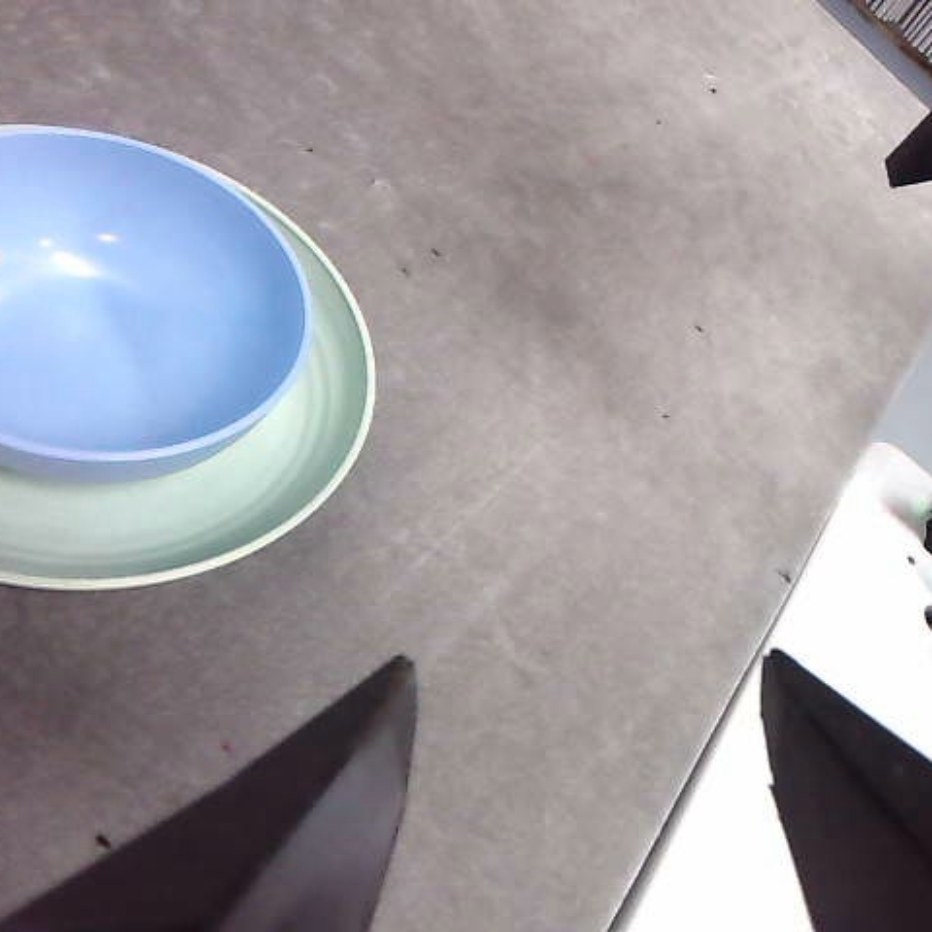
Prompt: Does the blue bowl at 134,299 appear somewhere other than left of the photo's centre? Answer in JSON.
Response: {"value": "no"}

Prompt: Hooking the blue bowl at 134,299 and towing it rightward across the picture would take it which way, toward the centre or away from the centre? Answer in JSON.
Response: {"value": "toward the centre"}

